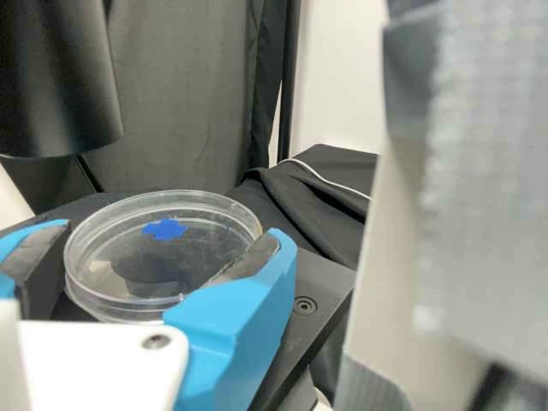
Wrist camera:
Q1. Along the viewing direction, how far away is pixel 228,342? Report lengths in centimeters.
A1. 7 cm

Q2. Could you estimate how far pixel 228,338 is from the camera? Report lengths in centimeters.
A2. 7 cm

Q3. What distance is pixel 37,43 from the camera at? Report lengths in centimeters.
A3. 11 cm

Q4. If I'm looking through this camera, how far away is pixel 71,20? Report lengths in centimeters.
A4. 12 cm

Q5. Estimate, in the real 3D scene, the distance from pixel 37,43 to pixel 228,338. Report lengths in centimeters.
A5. 11 cm

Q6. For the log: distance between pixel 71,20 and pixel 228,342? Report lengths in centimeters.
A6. 11 cm

